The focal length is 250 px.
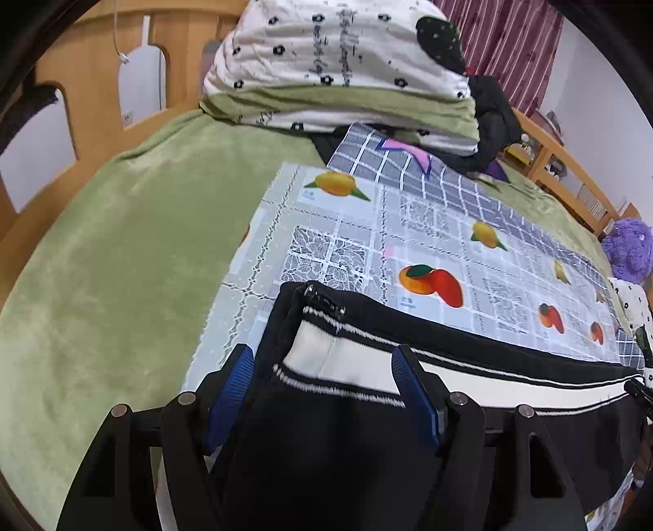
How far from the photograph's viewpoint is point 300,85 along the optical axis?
0.387m

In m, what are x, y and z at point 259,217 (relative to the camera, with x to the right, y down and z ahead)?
(-0.068, -0.073, 0.262)

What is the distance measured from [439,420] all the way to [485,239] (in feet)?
1.185

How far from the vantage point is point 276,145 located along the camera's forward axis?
0.406m

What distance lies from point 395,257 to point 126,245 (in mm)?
298

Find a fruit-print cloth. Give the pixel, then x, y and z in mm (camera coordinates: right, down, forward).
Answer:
[429,237], at (138, -60, 301)

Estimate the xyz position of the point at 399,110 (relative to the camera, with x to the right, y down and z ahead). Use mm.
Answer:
(150, -336, 386)

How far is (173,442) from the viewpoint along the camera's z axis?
0.049m

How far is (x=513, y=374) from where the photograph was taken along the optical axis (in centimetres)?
19.0

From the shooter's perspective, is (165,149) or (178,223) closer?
(178,223)

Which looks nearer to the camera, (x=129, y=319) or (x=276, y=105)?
(x=129, y=319)

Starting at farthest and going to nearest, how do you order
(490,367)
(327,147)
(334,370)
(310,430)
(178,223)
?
(327,147) > (178,223) > (490,367) > (334,370) > (310,430)

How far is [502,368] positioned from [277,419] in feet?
0.701

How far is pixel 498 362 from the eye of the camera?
19.2 cm

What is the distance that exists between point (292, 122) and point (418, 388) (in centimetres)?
51.9

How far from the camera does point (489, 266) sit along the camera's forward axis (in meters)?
0.297

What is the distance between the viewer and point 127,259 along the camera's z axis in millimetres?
200

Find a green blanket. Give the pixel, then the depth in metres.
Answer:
[114, 262], 0.194 metres

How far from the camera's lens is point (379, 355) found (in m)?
0.159
